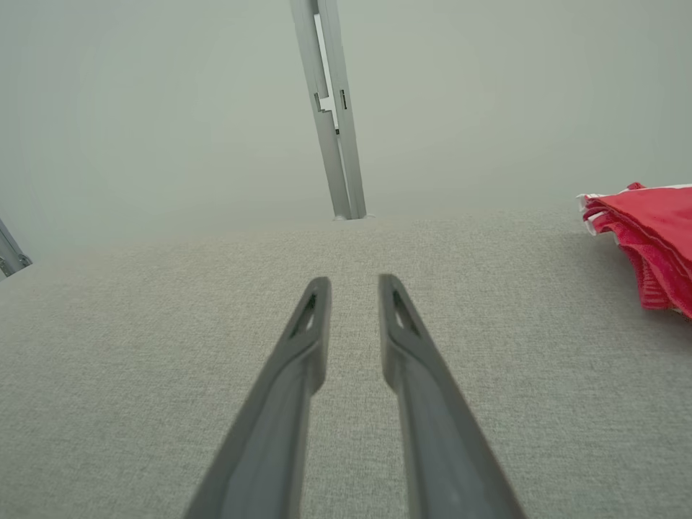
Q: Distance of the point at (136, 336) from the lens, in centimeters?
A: 32 centimeters
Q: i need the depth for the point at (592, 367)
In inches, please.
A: 9 inches
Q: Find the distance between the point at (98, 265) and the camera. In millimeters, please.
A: 489 millimeters
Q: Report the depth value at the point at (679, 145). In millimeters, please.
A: 637 millimeters
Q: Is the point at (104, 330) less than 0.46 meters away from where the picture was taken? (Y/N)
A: Y
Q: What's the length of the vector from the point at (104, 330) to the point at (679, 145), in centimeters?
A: 94 centimeters
